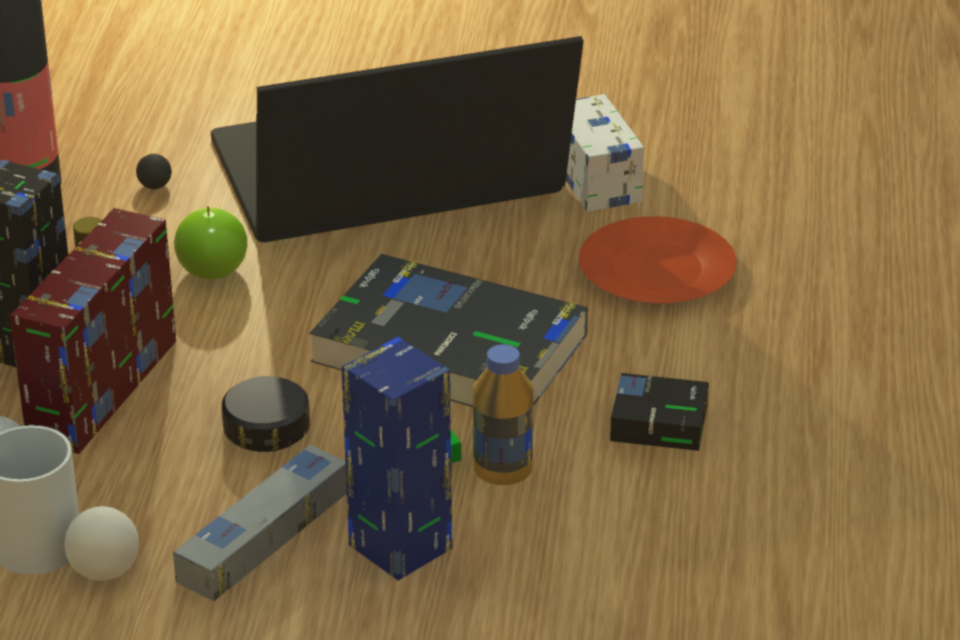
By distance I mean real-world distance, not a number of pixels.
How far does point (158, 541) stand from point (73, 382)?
0.596ft

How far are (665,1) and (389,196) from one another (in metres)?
0.62

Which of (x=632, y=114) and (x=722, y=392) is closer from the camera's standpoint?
(x=722, y=392)

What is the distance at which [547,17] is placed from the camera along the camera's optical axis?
3245mm

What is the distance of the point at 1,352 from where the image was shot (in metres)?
2.63

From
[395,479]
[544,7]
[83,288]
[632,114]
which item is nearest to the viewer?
[395,479]

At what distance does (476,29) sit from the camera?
322.0 cm

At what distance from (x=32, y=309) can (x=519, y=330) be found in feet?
1.61

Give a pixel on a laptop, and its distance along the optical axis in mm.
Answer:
[404, 140], 2774 mm

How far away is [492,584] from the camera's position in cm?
236.1

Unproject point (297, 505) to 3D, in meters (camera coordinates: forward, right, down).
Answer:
(2.403, -0.168, 0.171)

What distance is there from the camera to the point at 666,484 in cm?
247.9

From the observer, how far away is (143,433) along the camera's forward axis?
2.55 metres

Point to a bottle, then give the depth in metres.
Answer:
(503,419), 2.434 metres

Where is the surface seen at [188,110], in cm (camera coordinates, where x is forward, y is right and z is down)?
(306.0, -34.2, -24.6)

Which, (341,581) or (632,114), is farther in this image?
(632,114)

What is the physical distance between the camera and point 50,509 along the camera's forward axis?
7.680ft

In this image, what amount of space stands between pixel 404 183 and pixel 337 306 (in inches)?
8.59

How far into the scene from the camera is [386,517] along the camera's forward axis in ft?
7.66
